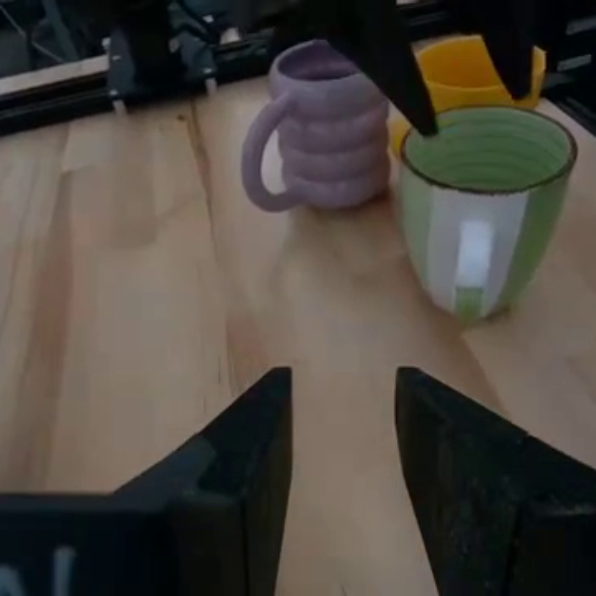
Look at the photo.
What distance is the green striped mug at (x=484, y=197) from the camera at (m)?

0.25 metres

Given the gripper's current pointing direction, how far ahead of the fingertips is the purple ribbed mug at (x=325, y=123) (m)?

0.29 metres

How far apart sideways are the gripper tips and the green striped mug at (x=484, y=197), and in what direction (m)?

0.07 metres right

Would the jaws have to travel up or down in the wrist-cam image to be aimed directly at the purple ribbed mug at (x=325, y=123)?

up

